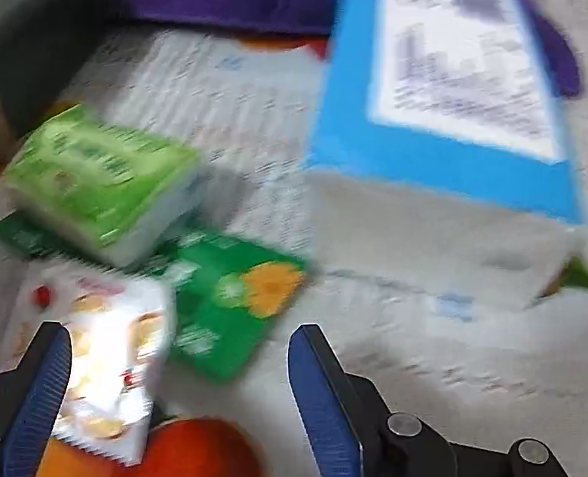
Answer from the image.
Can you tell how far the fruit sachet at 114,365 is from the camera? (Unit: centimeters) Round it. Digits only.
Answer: 14
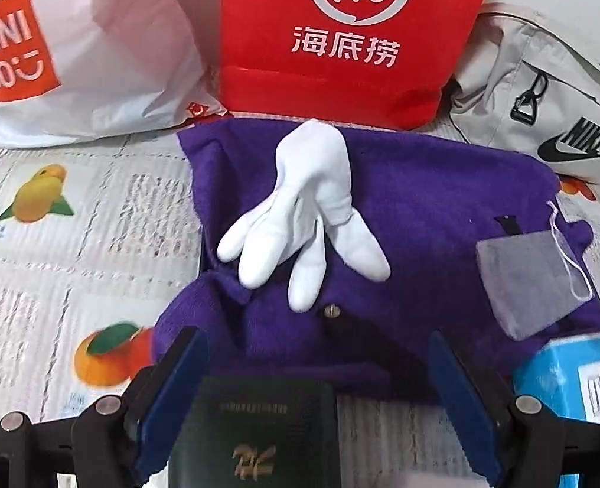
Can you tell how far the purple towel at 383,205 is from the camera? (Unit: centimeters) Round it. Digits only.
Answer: 31
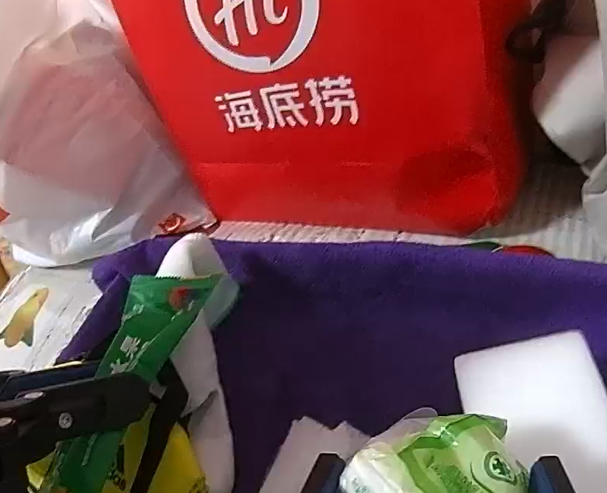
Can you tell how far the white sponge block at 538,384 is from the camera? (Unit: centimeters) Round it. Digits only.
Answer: 14
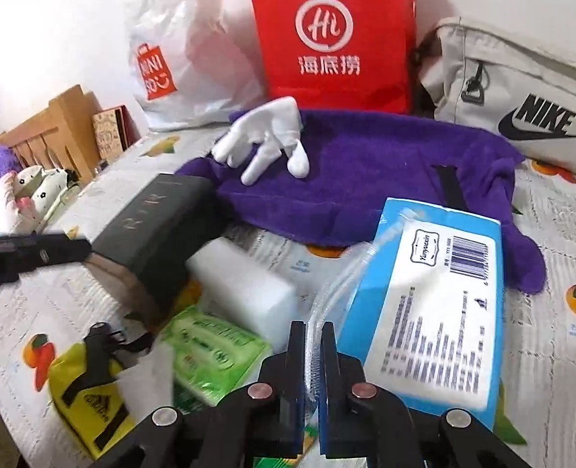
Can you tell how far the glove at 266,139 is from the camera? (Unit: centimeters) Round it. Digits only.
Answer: 35
